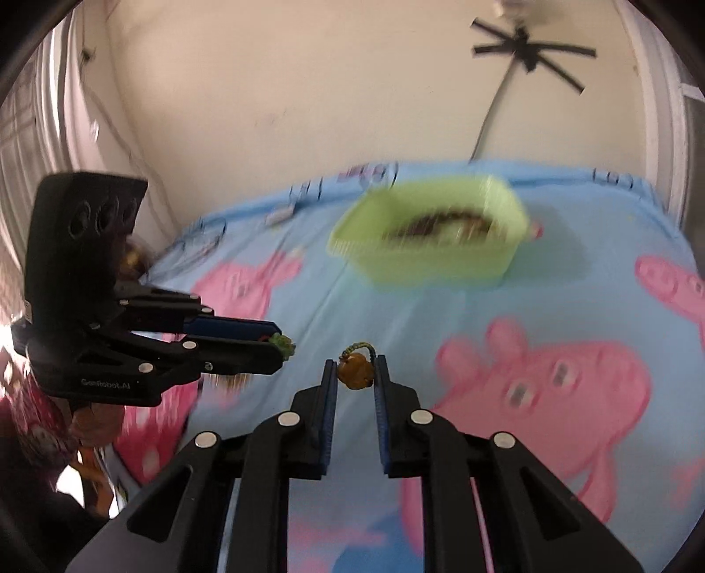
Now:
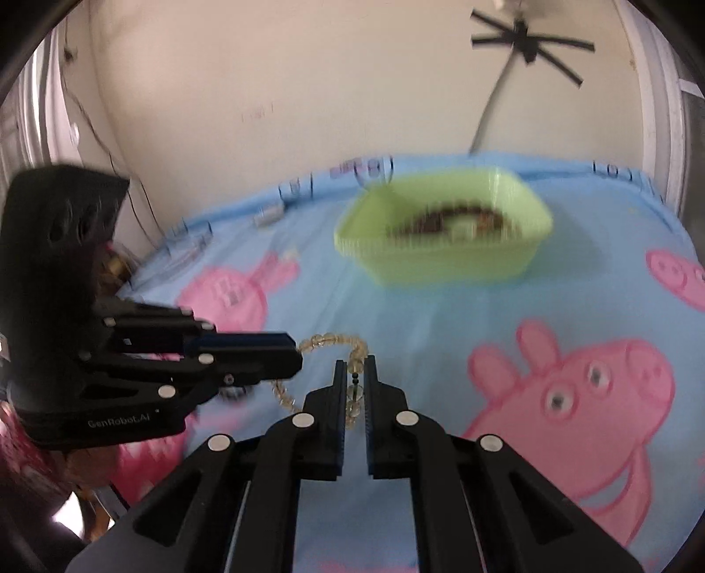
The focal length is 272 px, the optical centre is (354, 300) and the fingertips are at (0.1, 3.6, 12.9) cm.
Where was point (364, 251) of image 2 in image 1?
[356, 252]
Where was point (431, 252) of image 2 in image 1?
[417, 253]
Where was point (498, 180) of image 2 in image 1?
[489, 187]
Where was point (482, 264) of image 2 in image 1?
[464, 265]
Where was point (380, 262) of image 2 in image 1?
[372, 262]
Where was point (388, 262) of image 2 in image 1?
[379, 262]
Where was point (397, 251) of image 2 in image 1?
[387, 252]
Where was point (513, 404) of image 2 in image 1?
[473, 395]
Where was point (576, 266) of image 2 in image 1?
[559, 270]
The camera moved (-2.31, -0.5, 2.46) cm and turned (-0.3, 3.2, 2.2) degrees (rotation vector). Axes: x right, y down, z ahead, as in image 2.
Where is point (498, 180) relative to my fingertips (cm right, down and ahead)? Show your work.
In image 1: (489, 187)
Lens distortion: too large to triangulate
Depth by eye ≈ 25.1 cm
Right of the camera ≈ 16.1 cm
Down from the camera ≈ -13.5 cm
Offset = (right, down, depth) - fingertips = (16.1, -13.5, 25.1) - (0.1, 3.6, 12.9) = (16.0, -17.1, 12.2) cm
Would closing now pinch that exact spot? no
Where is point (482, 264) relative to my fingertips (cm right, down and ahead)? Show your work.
In image 1: (464, 265)
Lens distortion: too large to triangulate
Depth by eye ≈ 17.9 cm
Right of the camera ≈ 9.2 cm
Down from the camera ≈ -2.6 cm
Offset = (right, down, depth) - fingertips = (9.2, -2.6, 17.9) - (0.1, 3.6, 12.9) = (9.1, -6.2, 5.0) cm
Would closing now pinch that exact spot? no
